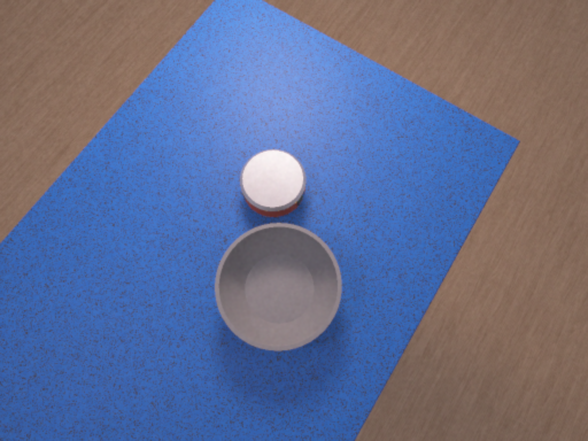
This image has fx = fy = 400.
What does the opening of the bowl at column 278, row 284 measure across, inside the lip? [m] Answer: 0.136
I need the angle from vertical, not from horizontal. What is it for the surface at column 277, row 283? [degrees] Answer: 90
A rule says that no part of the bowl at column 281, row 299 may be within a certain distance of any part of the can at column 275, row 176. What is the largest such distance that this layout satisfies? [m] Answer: 0.024
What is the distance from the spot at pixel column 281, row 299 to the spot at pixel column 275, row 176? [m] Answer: 0.155
